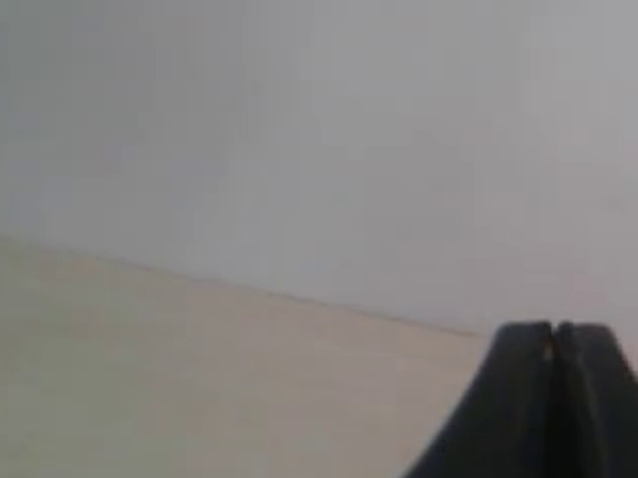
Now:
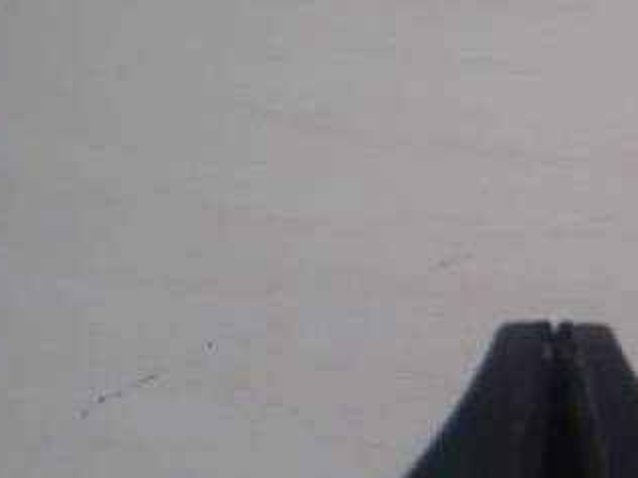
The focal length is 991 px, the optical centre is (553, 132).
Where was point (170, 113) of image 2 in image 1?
out of view
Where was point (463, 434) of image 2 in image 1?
on the gripper
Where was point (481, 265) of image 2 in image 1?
out of view
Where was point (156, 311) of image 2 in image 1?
out of view
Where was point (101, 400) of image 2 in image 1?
out of view
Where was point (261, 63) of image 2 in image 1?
out of view
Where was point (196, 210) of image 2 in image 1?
out of view
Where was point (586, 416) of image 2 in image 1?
on the gripper
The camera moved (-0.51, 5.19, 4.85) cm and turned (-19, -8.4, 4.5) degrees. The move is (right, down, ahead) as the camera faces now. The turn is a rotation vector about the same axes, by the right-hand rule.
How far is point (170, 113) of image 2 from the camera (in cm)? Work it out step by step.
In image 1: out of view, so can't triangulate
Depth by eye: about 41.9 cm
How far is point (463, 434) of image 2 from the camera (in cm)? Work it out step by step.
In image 1: it moves with the camera, so can't triangulate
Depth by eye: about 8.8 cm
